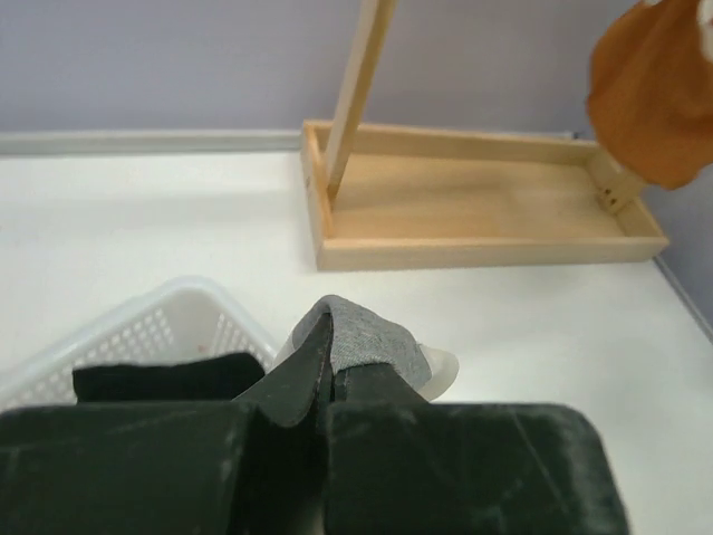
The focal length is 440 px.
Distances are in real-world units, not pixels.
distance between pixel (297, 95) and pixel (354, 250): 27.3 centimetres
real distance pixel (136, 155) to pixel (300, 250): 26.5 centimetres
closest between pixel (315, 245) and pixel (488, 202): pixel (315, 245)
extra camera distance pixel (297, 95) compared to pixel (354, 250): 11.0 centimetres
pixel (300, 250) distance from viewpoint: 57.6 centimetres
